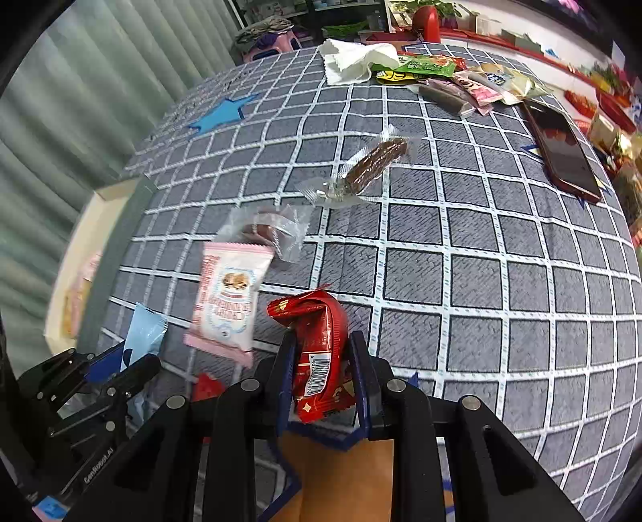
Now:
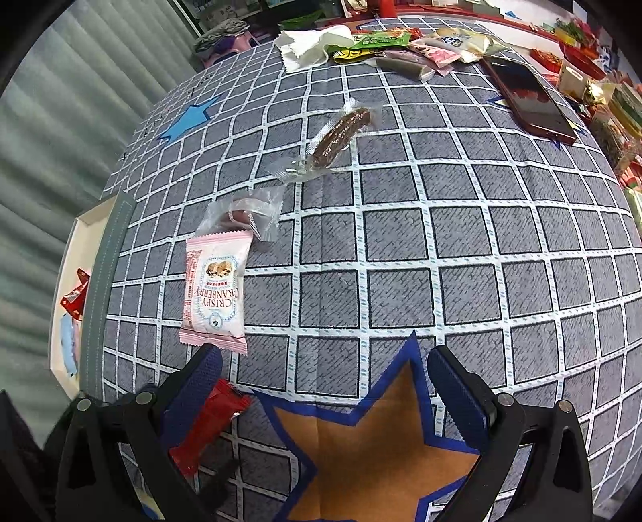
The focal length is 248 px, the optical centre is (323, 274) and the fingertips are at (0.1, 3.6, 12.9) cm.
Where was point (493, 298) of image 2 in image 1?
[495, 352]
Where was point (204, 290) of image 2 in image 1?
[217, 299]
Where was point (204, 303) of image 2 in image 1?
[215, 312]
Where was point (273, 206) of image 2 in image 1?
[299, 227]
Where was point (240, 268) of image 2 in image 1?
[257, 283]
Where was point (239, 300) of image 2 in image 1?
[251, 314]
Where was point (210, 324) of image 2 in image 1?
[219, 333]
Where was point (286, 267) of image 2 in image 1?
[303, 290]
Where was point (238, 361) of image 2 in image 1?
[241, 373]
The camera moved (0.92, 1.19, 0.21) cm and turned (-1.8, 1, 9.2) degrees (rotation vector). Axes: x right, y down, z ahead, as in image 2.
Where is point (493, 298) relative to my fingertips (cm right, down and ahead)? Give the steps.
Same point in image 1: (495, 352)
Lens distortion: too large to triangulate
Estimated depth ≈ 11.7 cm
Right of the camera ≈ 9.7 cm
Down from the camera ≈ 1.4 cm
From the fingertips = (right, down, depth) - fingertips = (9.7, 1.4, 11.7) - (0.1, 3.6, 12.9) = (9.6, -2.2, -1.2) cm
If I closed now, would that point be between the fingertips? no
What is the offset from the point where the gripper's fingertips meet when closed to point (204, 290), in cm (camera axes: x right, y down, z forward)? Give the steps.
Same point in image 1: (217, 299)
Lens distortion: too large to triangulate
Estimated depth ≈ 14.7 cm
Right of the camera ≈ -7.7 cm
Down from the camera ≈ 1.0 cm
From the fingertips = (right, down, depth) - fingertips = (-7.7, 1.0, 14.7) - (0.1, 3.6, 12.9) = (-7.8, -2.6, 1.8) cm
If I closed now, would that point be between the fingertips? no
